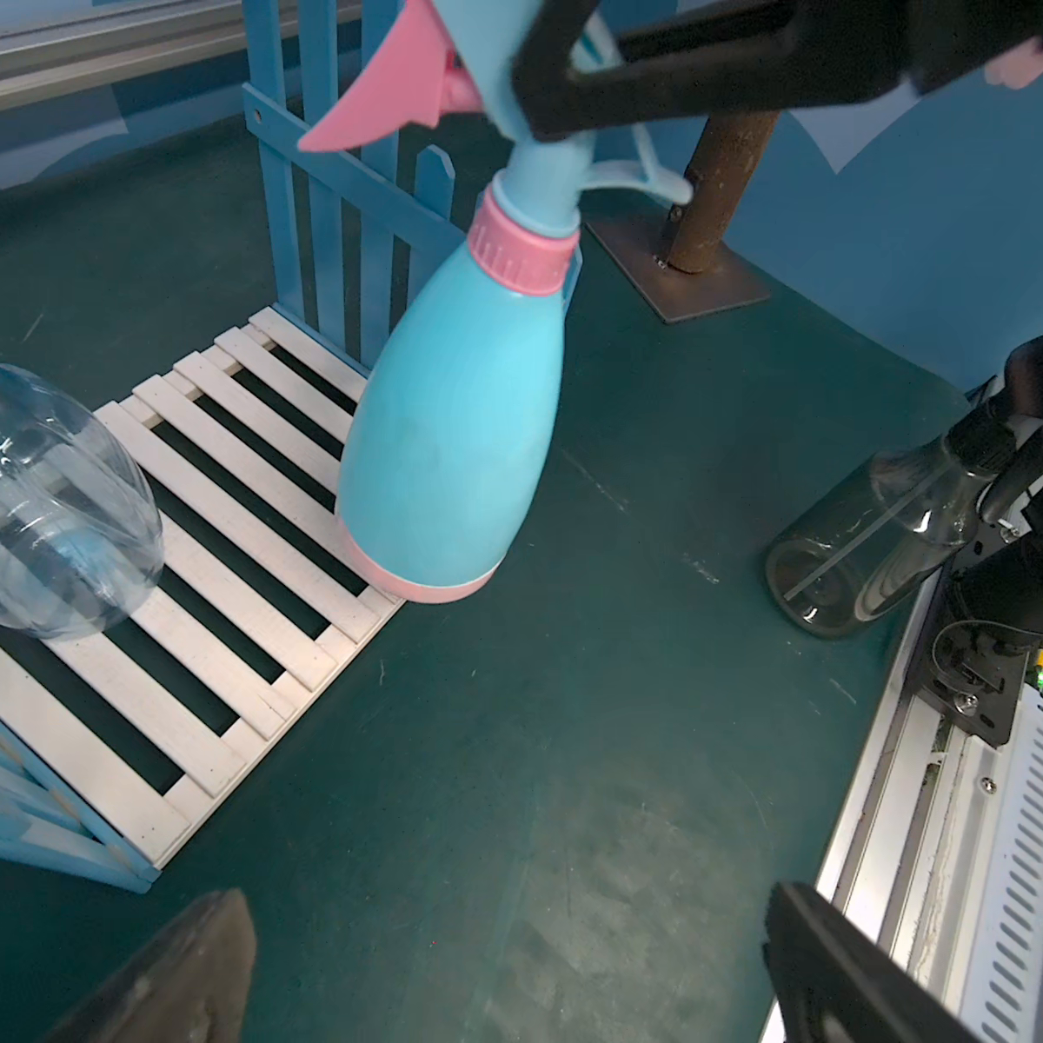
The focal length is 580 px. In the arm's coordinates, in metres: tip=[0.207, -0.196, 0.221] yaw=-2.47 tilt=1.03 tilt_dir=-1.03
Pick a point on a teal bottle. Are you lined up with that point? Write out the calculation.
Teal bottle: pixel (444, 453)
Where the gripper would land, going straight down: (418, 914)
Offset right in the picture ~ -0.012 m, ignoring height (the point only appears right of the landing spot because of the viewpoint)
Offset up in the picture ~ 0.123 m
Picture right, in the arm's axes = (cos(yaw), sin(yaw)) = (cos(-2.47), sin(-2.47)) = (-0.783, -0.622)
Picture up, in the arm's axes = (-sin(yaw), cos(yaw)) = (0.622, -0.783)
Move = offset right * picture right + offset up * picture up = -0.012 * (-0.783, -0.622) + 0.123 * (0.622, -0.783) = (0.086, -0.089) m
New position = tip + move = (0.207, -0.196) + (0.086, -0.089) = (0.293, -0.285) m
Distance to move = sqrt(0.086**2 + (-0.089)**2) = 0.124 m
Lined up (within 0.02 m)? 0.124 >= 0.02, so no
